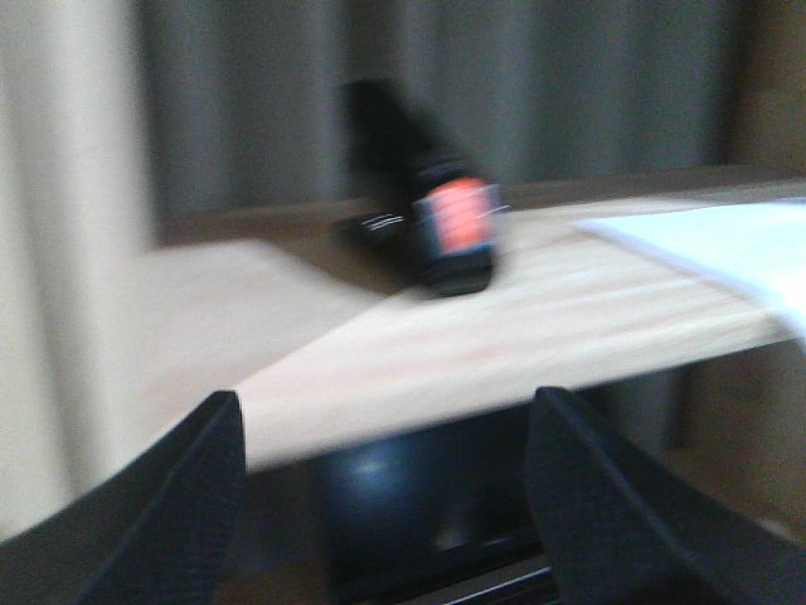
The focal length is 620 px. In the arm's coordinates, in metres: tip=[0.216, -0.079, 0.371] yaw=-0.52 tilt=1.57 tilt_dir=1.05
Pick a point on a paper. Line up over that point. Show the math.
Paper: pixel (760, 265)
Spot straight below the gripper: (389, 591)
Error right in the image ≈ 0.189 m
Error up in the image ≈ 0.191 m
Image right, in the arm's axes = (cos(yaw), sin(yaw)) = (cos(-0.52), sin(-0.52)) = (0.868, -0.497)
Image up, in the arm's axes = (-sin(yaw), cos(yaw)) = (0.497, 0.868)
Move = error right × image right + error up × image up = 0.189 × (0.868, -0.497) + 0.191 × (0.497, 0.868) = (0.259, 0.072) m
Goal = tip + move = (0.216, -0.079) + (0.259, 0.072) = (0.475, -0.007) m
Length of the move = √(0.259² + 0.072²) = 0.269 m
Lined up to begin with (within 0.02 m)? 0.269 ≥ 0.02, so no
